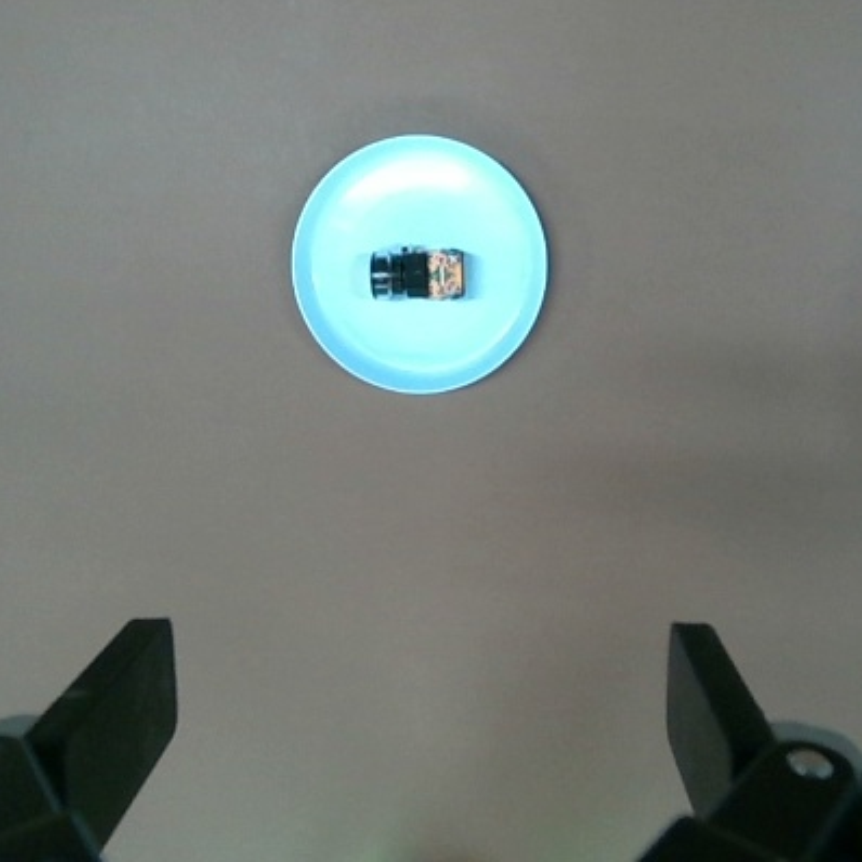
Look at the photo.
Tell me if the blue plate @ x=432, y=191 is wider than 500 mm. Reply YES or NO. NO.
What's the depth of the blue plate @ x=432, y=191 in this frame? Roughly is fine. 61 cm.
